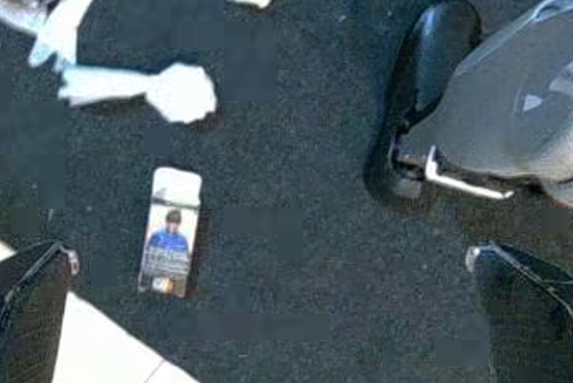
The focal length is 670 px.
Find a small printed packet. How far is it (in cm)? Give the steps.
Position in the image: (178, 189)
Edge pixels: (161, 292), (179, 170)
Size in pixels = √((179 - 161)² + (292 - 170)²) = 123 px
Actual size ≈ 12.1 cm
Depth = focal length · actual size / size in pixels = 670 · 12.1 / 123 = 65.9 cm
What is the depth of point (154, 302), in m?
0.678
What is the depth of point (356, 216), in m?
0.656
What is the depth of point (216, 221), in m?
0.657
